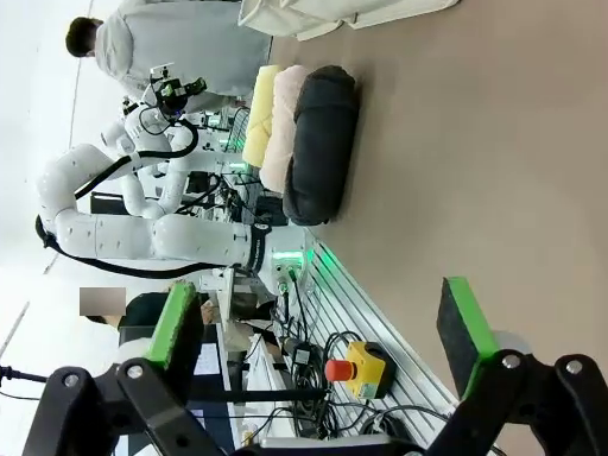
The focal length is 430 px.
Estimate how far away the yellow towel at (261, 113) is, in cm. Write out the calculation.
Physical size ≈ 21.5 cm
Edge pixels: (253, 164), (270, 65)
Size in the image = √((270 - 253)² + (164 - 65)²) = 100 px
Depth = focal length × physical size / size in the image = 430 × 21.5 / 100 = 92.5 cm
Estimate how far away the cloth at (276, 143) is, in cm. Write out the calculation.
Physical size ≈ 21.0 cm
Edge pixels: (267, 187), (294, 66)
Size in the image = √((294 - 267)² + (187 - 66)²) = 124 px
Depth = focal length × physical size / size in the image = 430 × 21.0 / 124 = 72.8 cm
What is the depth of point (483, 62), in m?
0.335
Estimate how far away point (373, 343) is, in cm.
71.3
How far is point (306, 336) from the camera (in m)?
1.036
